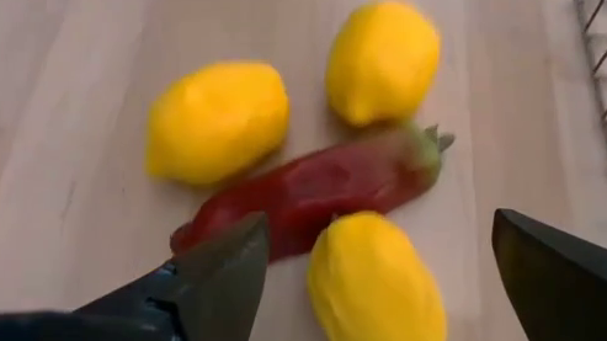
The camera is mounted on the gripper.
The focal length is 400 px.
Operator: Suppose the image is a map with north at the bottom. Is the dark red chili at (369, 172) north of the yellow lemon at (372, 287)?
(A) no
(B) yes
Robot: A
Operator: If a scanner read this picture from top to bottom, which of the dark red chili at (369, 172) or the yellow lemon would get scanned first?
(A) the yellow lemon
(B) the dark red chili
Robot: B
